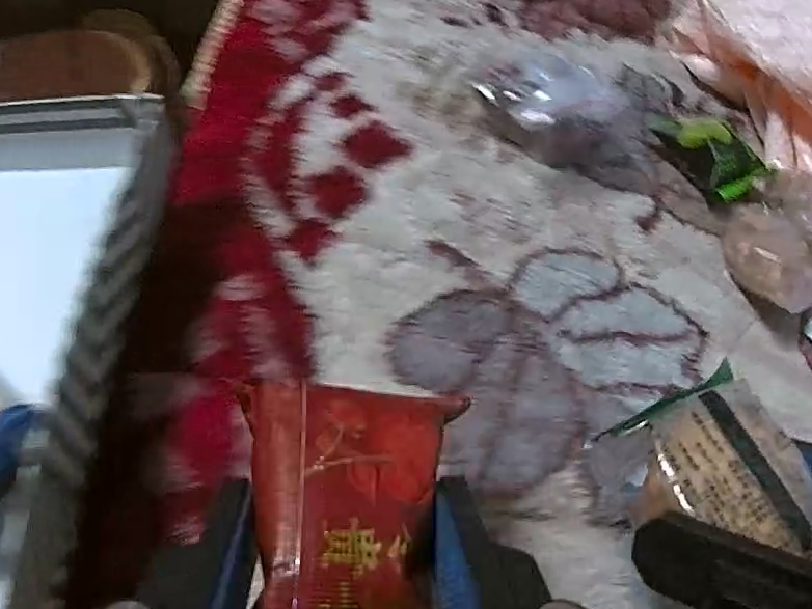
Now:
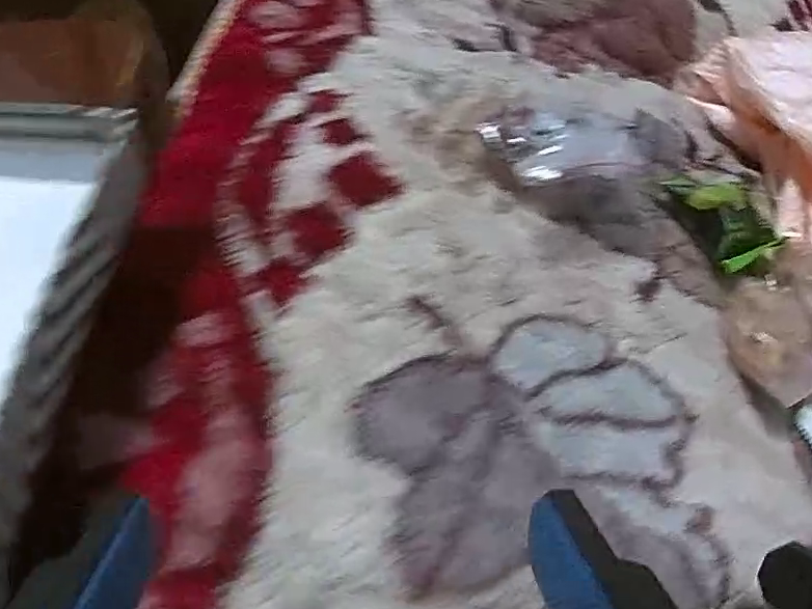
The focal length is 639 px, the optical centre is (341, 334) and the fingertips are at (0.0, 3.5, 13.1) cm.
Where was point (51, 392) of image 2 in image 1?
[107, 347]
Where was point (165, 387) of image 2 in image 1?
[208, 343]
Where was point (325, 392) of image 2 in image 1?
[360, 331]
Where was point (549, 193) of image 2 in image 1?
[545, 141]
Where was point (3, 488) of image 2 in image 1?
[72, 432]
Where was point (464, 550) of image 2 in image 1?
[503, 458]
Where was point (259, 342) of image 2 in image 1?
[294, 292]
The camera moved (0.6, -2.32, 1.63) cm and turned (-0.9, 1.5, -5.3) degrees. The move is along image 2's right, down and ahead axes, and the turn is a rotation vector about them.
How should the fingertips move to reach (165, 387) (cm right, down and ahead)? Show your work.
In image 1: (208, 343)
Lens distortion: small
With the camera's turn undone = (208, 343) rotated by (0.9, -1.5, 5.3) degrees = (191, 320)
Disparity in y = 320 - 387 = -67 px
Pixels from centre = 320 - 334 = -14 px
Depth = (focal length × move down - pixels from centre × move ahead) / disparity = (639 × (-2.32) - (-14) × 1.63) / (-67) = (-1482.48 - (-22.82)) / (-67) = -1459.66 / (-67) = 21.8 cm
Right of the camera ≈ -6.2 cm
Down from the camera ≈ 1.9 cm
From the fingertips = (right, down, depth) - fingertips = (-6.2, 1.9, 21.8) - (0.0, 3.5, 13.1) = (-6.2, -1.6, 8.7) cm
Between the fingers? no
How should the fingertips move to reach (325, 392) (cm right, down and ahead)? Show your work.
In image 1: (360, 331)
Lens distortion: small
With the camera's turn undone = (360, 331) rotated by (0.9, -1.5, 5.3) degrees = (344, 322)
Disparity in y = 322 - 392 = -70 px
Pixels from centre = 322 - 334 = -12 px
Depth = (focal length × move down - pixels from centre × move ahead) / disparity = (639 × (-2.32) - (-12) × 1.63) / (-70) = (-1482.48 - (-19.56)) / (-70) = -1462.92 / (-70) = 20.9 cm
Right of the camera = (x - centre x) × depth / focal length = (325 - 341) × 20.9 / 639 = -0.5 cm
Down from the camera = (y - centre y) × depth / focal length = (392 - 334) × 20.9 / 639 = 1.9 cm
From the fingertips = (right, down, depth) - fingertips = (-0.5, 1.9, 20.9) - (0.0, 3.5, 13.1) = (-0.5, -1.6, 7.8) cm
Between the fingers? no
